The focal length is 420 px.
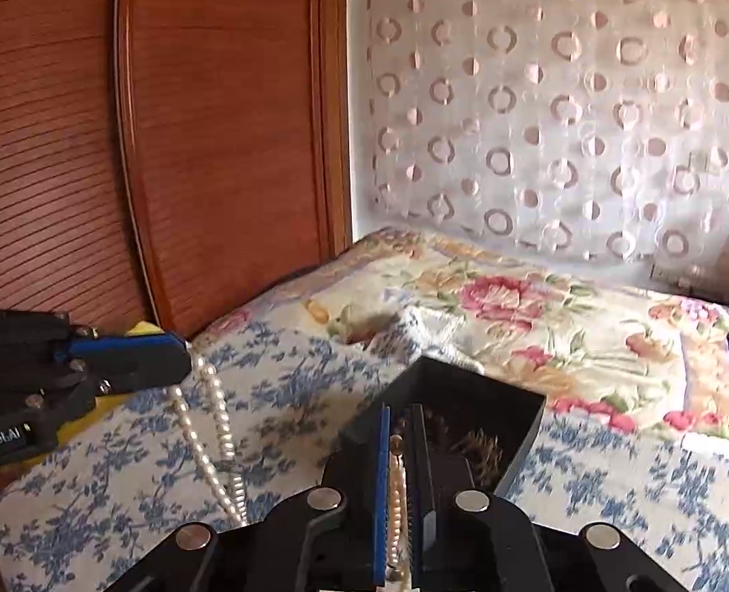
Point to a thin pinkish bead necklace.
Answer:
(397, 500)

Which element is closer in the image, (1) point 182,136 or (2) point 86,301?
(2) point 86,301

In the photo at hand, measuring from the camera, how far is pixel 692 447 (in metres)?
0.576

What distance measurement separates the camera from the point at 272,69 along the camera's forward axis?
1112mm

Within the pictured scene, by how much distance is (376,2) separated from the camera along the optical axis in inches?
75.44

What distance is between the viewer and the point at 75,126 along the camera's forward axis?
2.301ft

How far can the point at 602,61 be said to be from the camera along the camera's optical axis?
1.474 metres

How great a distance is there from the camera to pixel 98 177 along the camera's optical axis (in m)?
0.788

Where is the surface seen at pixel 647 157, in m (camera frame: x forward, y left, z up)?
(1.544, -1.293, 0.668)

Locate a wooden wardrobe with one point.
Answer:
(60, 94)

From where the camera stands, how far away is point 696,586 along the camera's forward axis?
17.7 cm

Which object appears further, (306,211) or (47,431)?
(306,211)

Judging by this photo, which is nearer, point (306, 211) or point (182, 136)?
point (182, 136)

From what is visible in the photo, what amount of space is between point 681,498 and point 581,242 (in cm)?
188.8

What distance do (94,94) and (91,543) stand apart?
0.885 meters

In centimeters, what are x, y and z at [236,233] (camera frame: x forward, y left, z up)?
(116.8, 37.3, 18.3)

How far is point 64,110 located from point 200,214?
0.470m

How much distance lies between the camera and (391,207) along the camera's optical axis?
2408mm

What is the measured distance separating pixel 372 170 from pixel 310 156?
1073 millimetres
